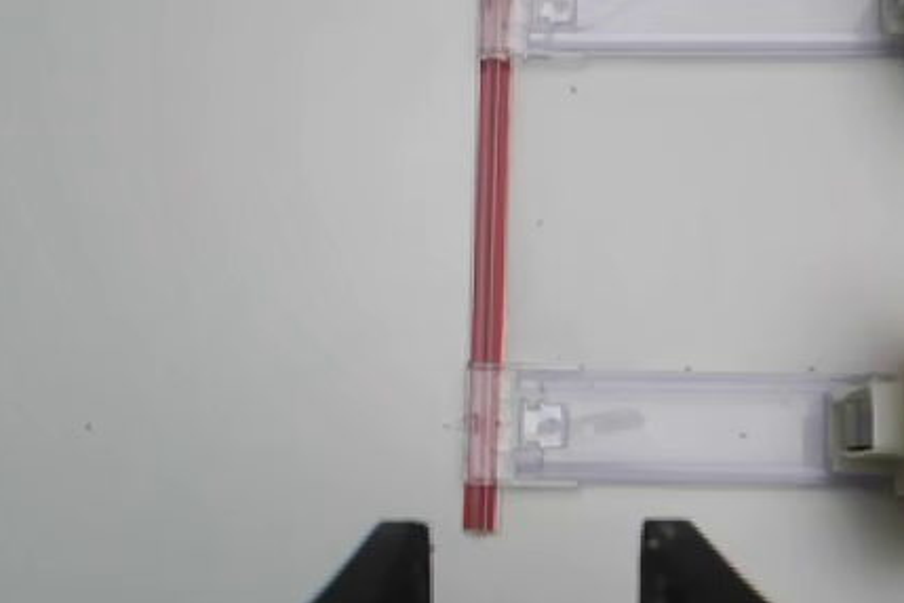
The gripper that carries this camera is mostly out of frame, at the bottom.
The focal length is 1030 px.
Prompt: How far forward until the jaws are level with the red strip near (492, 315)?
a. 11.6 centimetres b. 21.4 centimetres c. 39.5 centimetres d. 6.3 centimetres
Response: b

Prompt: Operator check: the red strip near (492, 315) left or right of TCP?
a. left b. right
Response: a

